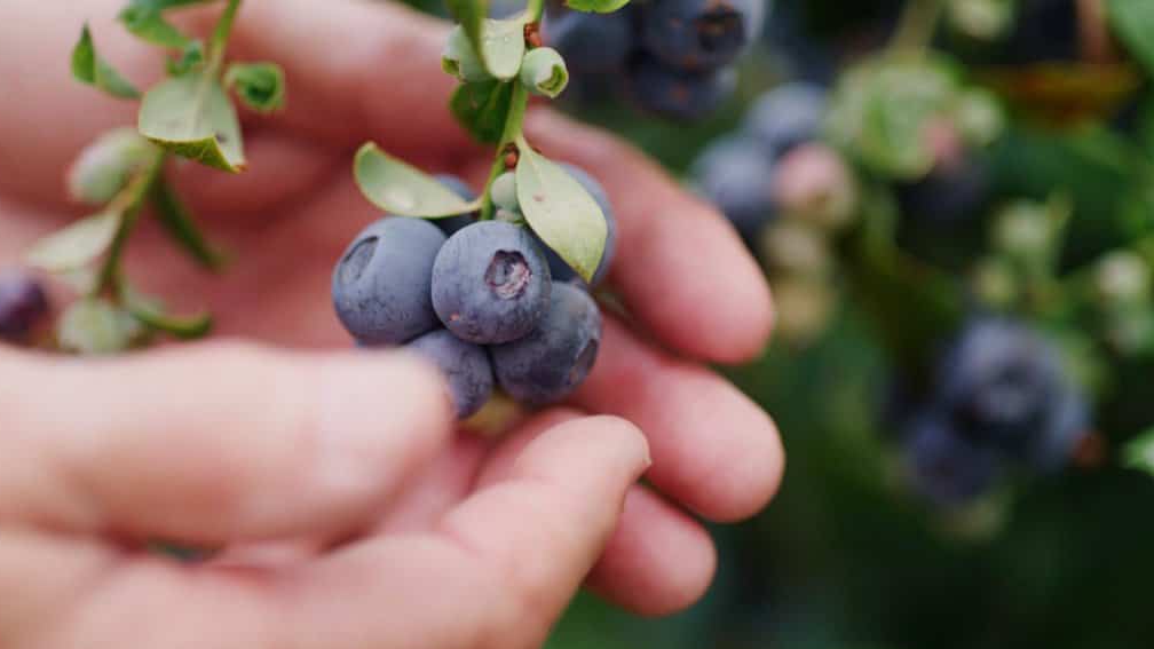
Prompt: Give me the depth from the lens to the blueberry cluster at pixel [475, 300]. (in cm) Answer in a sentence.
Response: The range from the camera to the blueberry cluster at pixel [475, 300] is 21.5 cm.

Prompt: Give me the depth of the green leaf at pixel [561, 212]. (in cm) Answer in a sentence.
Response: The range from the camera to the green leaf at pixel [561, 212] is 21.8 cm.

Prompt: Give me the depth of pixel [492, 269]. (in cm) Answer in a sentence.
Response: The range from the camera to pixel [492, 269] is 21.6 cm.

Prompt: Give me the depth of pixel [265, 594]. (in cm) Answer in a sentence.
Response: The range from the camera to pixel [265, 594] is 19.1 cm.

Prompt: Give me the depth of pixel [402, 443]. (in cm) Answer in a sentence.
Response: The range from the camera to pixel [402, 443] is 18.3 cm.

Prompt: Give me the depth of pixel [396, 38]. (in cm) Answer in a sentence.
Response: The range from the camera to pixel [396, 38] is 29.3 cm.

